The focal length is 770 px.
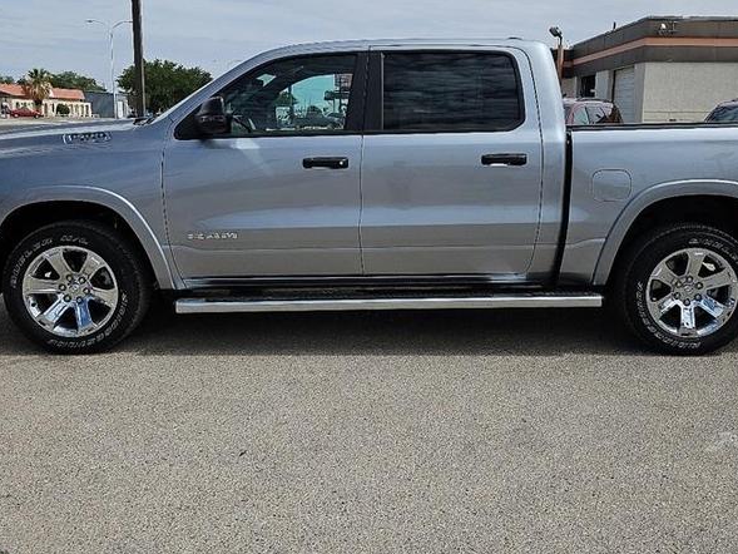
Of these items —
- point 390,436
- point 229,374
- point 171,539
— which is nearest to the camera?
point 171,539

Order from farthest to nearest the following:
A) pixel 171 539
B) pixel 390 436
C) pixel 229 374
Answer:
pixel 229 374, pixel 390 436, pixel 171 539

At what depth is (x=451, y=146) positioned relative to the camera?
4.63 meters

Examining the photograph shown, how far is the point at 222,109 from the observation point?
474 centimetres

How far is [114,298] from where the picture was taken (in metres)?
4.88

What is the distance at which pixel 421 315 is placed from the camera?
18.9ft

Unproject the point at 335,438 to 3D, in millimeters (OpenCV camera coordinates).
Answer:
(-158, 762, 3740)

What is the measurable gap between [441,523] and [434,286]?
210 cm

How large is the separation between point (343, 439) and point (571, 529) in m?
1.20

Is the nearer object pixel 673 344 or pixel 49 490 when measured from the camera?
pixel 49 490

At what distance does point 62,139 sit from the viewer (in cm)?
486

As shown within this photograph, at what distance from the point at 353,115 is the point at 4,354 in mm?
2660

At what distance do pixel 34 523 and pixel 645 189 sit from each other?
142 inches

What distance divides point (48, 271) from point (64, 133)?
2.85 ft

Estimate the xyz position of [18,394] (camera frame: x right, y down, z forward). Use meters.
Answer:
(-1.89, 0.63, 4.34)

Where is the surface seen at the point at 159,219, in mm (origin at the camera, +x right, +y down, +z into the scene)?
(-1270, -352, 4769)

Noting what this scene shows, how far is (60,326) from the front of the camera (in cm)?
493

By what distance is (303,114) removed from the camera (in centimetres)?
478

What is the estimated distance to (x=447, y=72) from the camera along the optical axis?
15.6ft

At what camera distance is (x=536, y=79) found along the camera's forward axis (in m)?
4.71

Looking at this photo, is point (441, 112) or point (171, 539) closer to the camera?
point (171, 539)

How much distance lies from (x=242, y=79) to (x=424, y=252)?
155 cm
